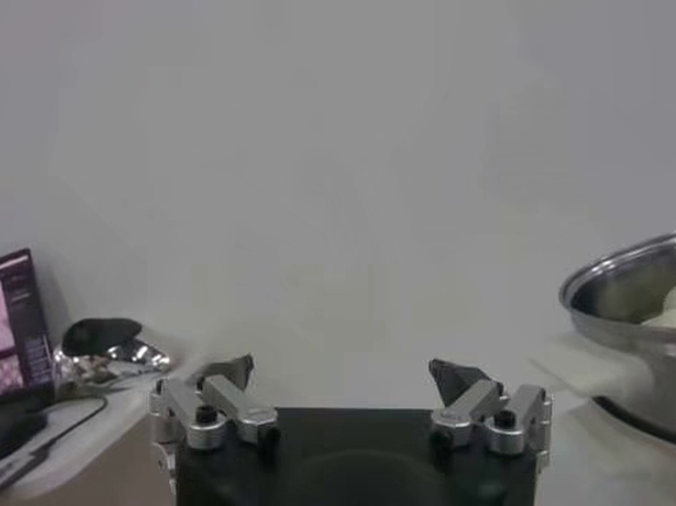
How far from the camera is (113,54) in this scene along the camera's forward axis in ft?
2.162

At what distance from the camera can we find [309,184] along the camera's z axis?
651 mm

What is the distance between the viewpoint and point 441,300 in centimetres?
65.3

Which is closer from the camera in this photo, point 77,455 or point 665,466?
point 665,466

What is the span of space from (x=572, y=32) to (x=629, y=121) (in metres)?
0.141

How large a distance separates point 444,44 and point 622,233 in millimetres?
353

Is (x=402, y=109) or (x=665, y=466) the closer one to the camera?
(x=665, y=466)

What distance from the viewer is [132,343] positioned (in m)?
0.643

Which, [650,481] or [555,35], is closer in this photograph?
[650,481]

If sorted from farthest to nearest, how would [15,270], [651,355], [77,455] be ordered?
[15,270] → [77,455] → [651,355]

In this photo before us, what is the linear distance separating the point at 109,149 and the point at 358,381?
51.4cm

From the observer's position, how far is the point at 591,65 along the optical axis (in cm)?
60.3

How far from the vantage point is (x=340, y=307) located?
0.666m

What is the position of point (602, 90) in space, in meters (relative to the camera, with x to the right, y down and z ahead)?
(0.349, -0.216, 0.605)

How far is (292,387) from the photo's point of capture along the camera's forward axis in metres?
0.686

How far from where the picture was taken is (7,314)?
2.274 feet

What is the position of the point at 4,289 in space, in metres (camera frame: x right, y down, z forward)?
(-0.526, 0.057, 0.693)

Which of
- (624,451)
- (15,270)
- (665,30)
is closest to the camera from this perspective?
(624,451)

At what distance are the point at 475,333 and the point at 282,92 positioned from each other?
44.0cm

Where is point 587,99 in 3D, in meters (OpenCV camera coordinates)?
(0.331, -0.204, 0.608)

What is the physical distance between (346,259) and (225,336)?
0.220m

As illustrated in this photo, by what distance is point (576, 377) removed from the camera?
0.960 ft

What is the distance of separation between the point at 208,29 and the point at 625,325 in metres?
0.629
